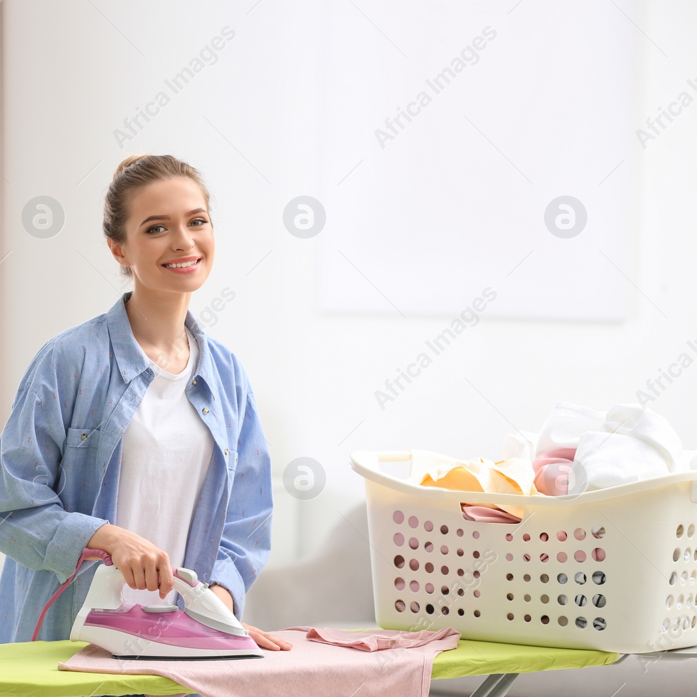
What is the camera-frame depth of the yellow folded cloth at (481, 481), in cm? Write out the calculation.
Opposite edges: (410, 480), (536, 488)
Actual span parallel to the image plane ≈ 19.7 cm
Apparent span = sqrt((536 - 410)^2 + (488 - 480)^2) = 126 px
Focal length ≈ 2460 px
Distance from the camera = focal length * actual span / apparent span = 2460 * 19.7 / 126 = 384.6 cm
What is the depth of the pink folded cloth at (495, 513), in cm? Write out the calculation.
Opposite edges: (462, 513), (521, 518)
Actual span parallel to the image plane ≈ 9.2 cm
Apparent span = sqrt((521 - 462)^2 + (518 - 513)^2) = 59 px
Distance from the camera = focal length * actual span / apparent span = 2460 * 9.2 / 59 = 383.6 cm
